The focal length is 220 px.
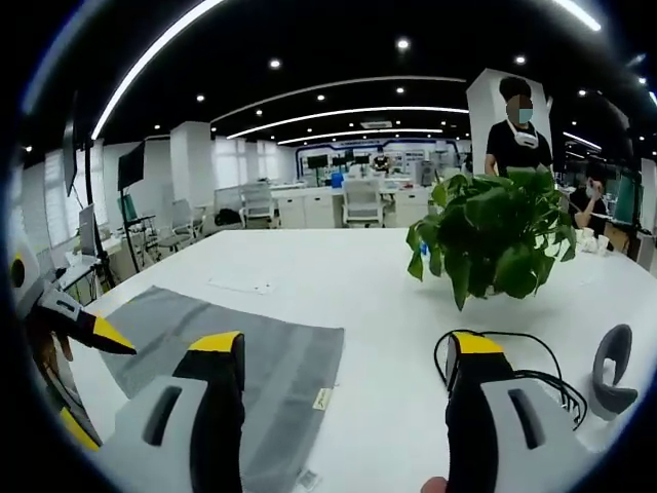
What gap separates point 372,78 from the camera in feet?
10.632

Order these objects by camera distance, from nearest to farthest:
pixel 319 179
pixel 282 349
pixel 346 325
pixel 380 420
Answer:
pixel 380 420 < pixel 282 349 < pixel 346 325 < pixel 319 179

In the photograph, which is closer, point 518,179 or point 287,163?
point 518,179

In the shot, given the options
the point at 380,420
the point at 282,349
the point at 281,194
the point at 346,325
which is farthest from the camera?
the point at 281,194

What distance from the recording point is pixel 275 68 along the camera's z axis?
2.817 metres

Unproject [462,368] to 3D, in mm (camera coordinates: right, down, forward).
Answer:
(51, 53, 69)

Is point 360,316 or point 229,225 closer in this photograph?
point 360,316

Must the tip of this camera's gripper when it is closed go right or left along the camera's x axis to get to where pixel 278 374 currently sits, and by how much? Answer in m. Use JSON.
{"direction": "left", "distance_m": 0.109}

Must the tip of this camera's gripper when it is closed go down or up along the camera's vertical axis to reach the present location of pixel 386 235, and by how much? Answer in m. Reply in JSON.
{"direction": "up", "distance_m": 0.081}

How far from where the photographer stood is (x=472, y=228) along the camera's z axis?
0.312 metres

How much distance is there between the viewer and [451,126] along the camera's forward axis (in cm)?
530.9

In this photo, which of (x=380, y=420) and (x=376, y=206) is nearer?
(x=380, y=420)

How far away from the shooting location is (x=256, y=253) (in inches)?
32.95

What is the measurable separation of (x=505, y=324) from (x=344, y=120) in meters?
6.319

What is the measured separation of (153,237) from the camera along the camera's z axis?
2.715 meters

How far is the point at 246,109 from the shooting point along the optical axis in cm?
423.6

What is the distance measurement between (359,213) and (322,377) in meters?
2.539

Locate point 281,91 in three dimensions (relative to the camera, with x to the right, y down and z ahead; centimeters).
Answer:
(-120.9, -312.0, 364.7)

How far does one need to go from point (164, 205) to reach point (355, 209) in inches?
177.13

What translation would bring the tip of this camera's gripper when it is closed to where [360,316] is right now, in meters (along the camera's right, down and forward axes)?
(0.032, 0.101, 0.305)

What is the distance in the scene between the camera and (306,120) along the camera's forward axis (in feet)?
18.118

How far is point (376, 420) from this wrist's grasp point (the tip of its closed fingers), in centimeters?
19.6

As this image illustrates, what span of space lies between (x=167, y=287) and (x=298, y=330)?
0.534m

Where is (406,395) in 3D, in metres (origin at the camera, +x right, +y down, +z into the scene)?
(0.093, 0.216, 0.238)

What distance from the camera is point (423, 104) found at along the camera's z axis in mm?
4322

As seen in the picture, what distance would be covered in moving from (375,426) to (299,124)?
665.5 cm
